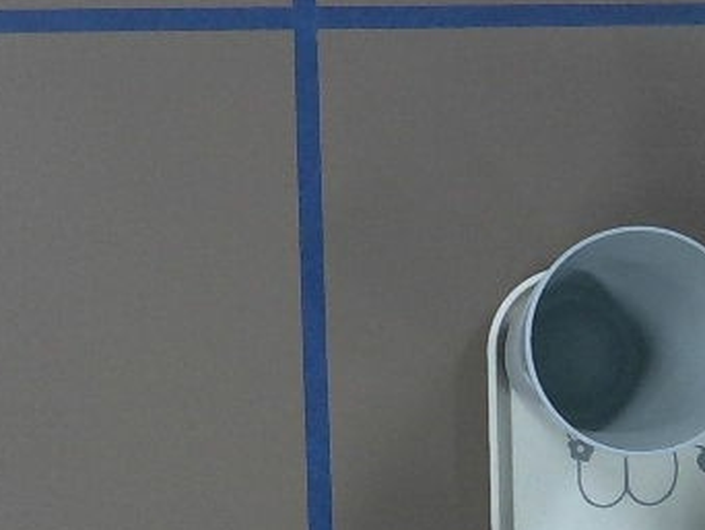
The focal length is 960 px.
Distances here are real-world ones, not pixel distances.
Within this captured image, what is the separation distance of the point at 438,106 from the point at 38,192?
0.17m

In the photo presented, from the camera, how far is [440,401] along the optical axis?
39.5cm

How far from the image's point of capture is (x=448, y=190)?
409mm

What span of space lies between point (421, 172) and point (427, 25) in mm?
63

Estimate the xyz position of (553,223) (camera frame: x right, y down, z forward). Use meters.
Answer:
(0.085, -0.017, 0.410)

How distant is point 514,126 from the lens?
0.41 m

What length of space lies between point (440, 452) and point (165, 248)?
14.1 cm

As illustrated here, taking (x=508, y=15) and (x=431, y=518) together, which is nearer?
(x=431, y=518)

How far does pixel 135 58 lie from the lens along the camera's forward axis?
0.41 meters

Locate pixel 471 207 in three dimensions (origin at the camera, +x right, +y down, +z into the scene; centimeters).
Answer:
(5.0, -2.4, 40.9)

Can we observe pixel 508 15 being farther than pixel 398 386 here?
Yes

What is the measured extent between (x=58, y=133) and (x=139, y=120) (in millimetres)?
33

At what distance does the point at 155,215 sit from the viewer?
15.72 inches

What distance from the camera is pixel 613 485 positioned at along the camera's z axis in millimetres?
392

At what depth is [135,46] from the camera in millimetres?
410

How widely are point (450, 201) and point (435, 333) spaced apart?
56 mm

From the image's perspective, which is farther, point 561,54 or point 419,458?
point 561,54

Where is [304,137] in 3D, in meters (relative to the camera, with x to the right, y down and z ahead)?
(-0.020, -0.053, 0.408)

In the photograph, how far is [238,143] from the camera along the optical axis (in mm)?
406

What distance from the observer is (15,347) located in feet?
1.27

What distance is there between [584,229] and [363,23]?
12.8cm
